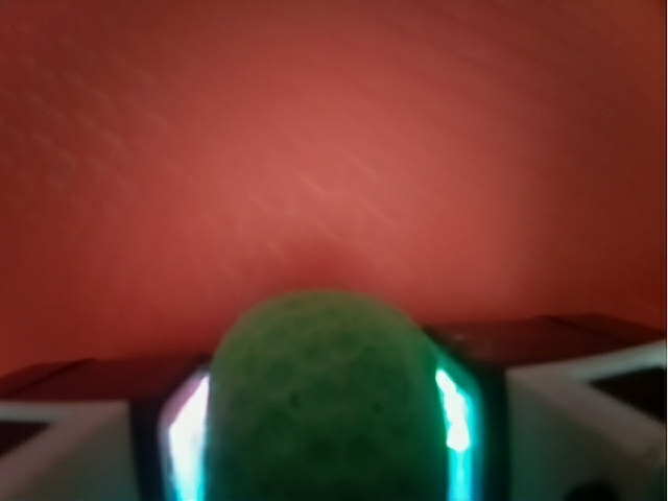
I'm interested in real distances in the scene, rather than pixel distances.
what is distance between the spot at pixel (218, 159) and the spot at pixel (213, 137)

Just about 5 mm.

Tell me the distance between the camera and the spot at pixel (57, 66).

I'd say 77 mm.

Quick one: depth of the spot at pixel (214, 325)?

81 mm from the camera.

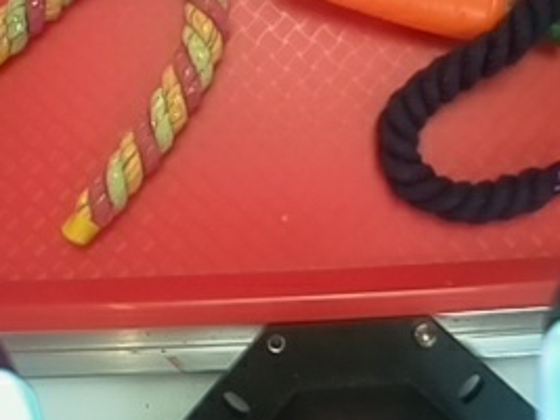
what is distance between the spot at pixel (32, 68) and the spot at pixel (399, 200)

Just about 160 mm.

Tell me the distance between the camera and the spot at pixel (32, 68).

I'd say 280 mm.

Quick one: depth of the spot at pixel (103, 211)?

275 mm from the camera.

